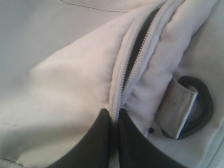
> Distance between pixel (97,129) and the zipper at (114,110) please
A straight line from pixel (97,129) to the zipper at (114,110) would be 0.9 inches long.
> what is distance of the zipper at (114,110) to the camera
From where the picture was taken, the zipper at (114,110) is about 4.2 inches away.
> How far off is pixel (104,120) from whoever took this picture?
The z-distance from the camera to pixel (104,120) is 3.8 inches.
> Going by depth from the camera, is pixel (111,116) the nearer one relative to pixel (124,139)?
no
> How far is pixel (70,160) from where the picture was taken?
Pixel (70,160) is at a depth of 2.5 inches.
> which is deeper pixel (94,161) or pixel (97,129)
Comparing pixel (97,129) and pixel (94,161), the more distant object is pixel (97,129).
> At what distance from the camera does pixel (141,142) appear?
Pixel (141,142) is at a depth of 3.0 inches.
